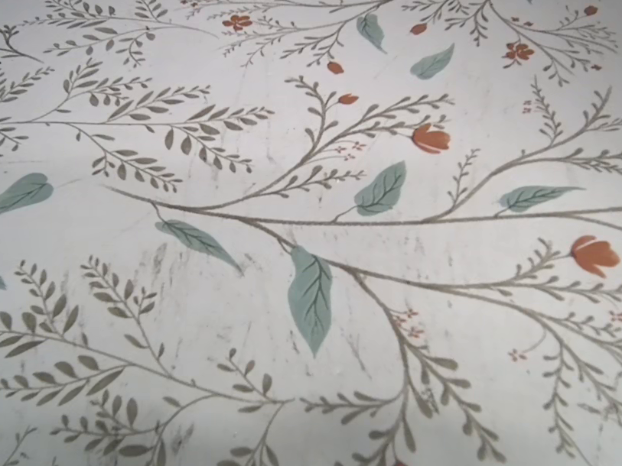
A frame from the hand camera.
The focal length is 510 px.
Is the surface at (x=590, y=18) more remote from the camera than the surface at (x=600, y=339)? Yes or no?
Yes

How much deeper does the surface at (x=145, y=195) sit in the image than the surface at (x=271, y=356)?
4.2 centimetres

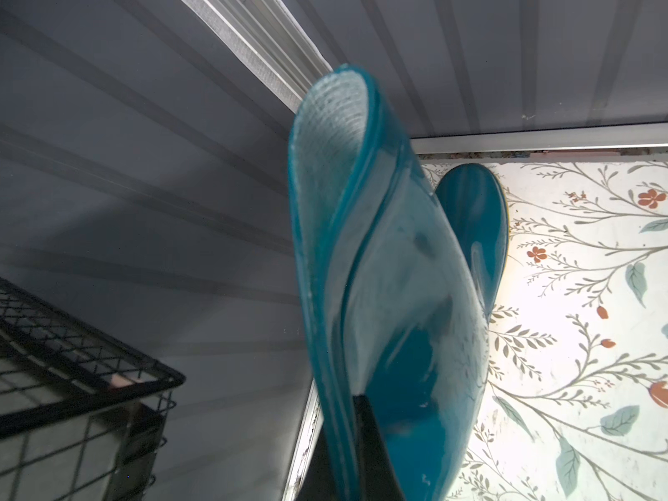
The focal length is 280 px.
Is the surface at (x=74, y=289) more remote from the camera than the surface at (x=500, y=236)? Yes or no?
No

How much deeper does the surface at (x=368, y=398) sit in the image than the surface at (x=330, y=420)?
2.9 centimetres

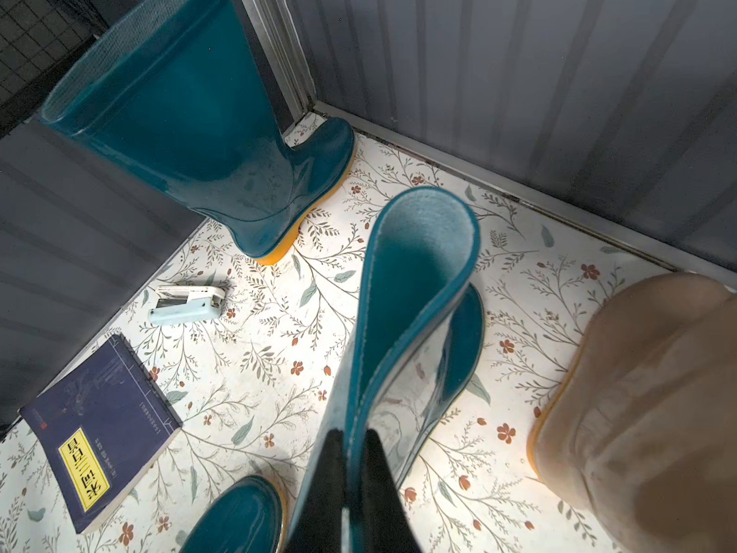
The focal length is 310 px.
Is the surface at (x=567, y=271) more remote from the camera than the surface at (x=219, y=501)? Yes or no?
Yes

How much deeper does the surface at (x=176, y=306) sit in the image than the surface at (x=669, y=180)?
9.0 centimetres

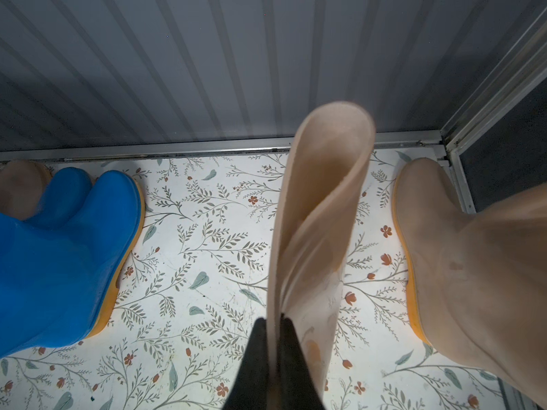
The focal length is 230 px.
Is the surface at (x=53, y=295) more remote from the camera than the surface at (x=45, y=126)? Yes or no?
No

